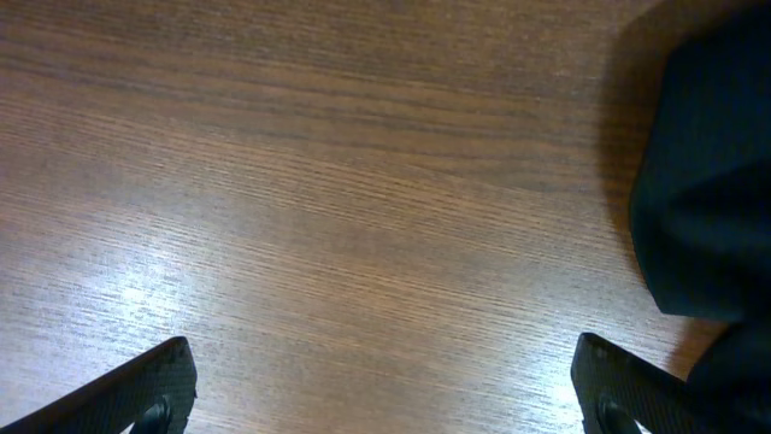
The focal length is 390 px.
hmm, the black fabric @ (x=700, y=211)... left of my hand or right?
In the photo, the black fabric @ (x=700, y=211) is found to the right of the gripper.
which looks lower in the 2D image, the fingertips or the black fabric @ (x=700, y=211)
In the 2D image, the fingertips appear lower than the black fabric @ (x=700, y=211).
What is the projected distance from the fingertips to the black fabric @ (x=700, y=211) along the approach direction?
In the gripper's forward direction, the gap from the tips to the black fabric @ (x=700, y=211) measures 72 millimetres.
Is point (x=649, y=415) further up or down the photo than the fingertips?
Point (x=649, y=415) is further down in the photo.
